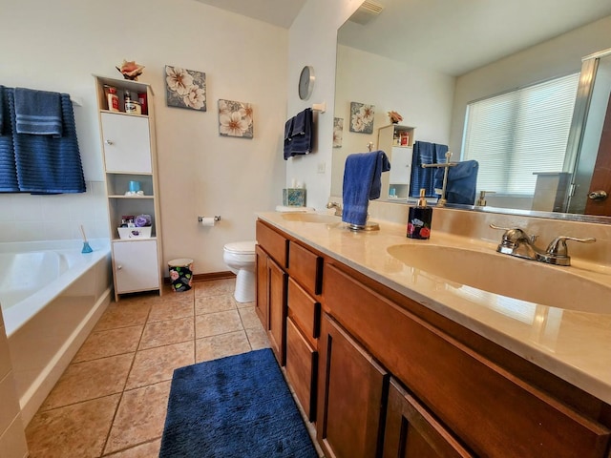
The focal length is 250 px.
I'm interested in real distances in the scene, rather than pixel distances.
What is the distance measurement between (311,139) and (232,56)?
120 centimetres

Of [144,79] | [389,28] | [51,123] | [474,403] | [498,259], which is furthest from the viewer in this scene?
[144,79]

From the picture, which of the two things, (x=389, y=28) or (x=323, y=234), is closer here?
(x=323, y=234)

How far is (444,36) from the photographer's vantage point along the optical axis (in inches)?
41.4

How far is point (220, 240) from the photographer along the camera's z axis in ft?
8.52

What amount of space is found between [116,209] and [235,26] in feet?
6.45

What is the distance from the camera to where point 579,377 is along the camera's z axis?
0.88ft

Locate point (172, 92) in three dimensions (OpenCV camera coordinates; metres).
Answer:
(-1.16, -1.20, 2.20)

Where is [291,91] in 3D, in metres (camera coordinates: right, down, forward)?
(-0.14, -1.36, 2.49)

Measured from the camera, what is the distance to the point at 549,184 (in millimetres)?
754

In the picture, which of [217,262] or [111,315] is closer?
[111,315]

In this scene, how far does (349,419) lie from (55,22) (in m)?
3.09

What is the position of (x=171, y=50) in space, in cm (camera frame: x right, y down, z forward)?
(-116, -154, 217)

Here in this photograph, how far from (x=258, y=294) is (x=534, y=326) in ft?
4.98

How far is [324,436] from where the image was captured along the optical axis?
86 cm

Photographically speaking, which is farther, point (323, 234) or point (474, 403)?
point (323, 234)

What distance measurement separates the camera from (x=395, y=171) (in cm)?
134

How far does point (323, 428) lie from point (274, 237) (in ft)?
2.68

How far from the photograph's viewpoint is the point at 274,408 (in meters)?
1.14

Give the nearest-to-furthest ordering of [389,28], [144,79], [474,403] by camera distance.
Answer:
[474,403], [389,28], [144,79]

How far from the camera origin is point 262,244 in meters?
1.58

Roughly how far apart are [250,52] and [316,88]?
962 millimetres

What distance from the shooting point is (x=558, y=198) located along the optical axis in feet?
2.42
